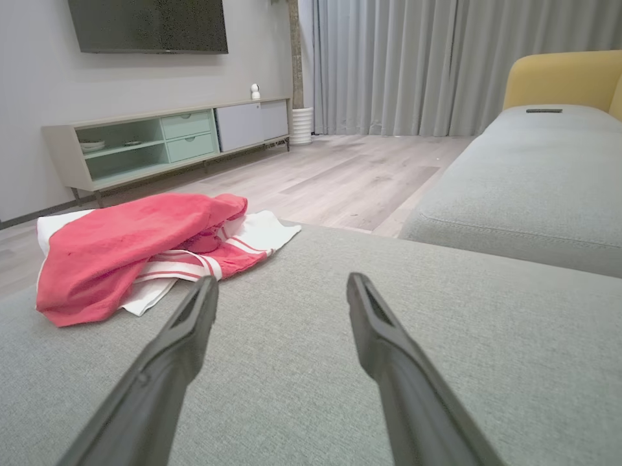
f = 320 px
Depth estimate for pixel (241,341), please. 259 millimeters
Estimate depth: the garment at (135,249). 325 millimeters
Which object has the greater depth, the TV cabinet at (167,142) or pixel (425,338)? the TV cabinet at (167,142)
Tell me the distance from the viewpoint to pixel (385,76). 3756 millimeters
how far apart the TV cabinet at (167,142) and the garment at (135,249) 2087 millimeters
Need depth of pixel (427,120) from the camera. 3708 millimeters
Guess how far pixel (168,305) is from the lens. 313 millimeters
